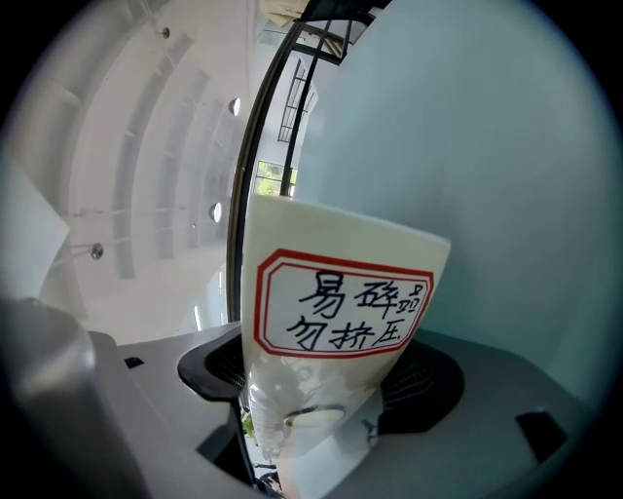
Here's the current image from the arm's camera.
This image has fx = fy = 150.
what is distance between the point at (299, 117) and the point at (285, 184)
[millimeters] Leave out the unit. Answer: 372
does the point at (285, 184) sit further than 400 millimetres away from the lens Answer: yes
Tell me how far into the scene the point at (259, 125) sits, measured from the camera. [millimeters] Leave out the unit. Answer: 555
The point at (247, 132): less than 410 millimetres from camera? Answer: no
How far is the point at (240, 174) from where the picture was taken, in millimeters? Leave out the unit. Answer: 598
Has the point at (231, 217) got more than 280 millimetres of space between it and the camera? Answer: yes
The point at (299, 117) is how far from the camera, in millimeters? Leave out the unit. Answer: 610
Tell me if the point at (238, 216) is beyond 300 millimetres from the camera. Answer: yes
